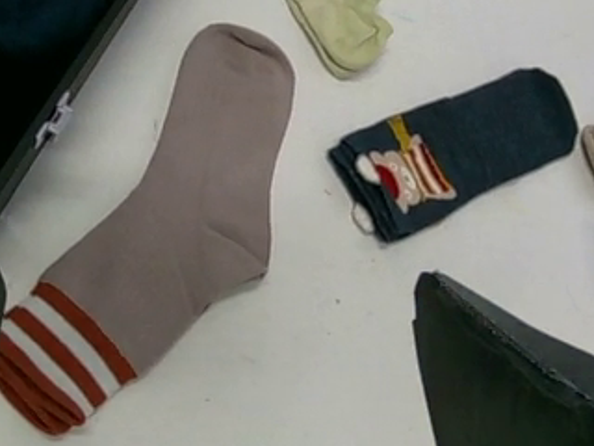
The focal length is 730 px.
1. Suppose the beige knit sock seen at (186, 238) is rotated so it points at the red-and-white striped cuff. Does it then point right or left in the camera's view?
Left.
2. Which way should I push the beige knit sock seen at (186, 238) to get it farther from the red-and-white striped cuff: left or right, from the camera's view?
Right.
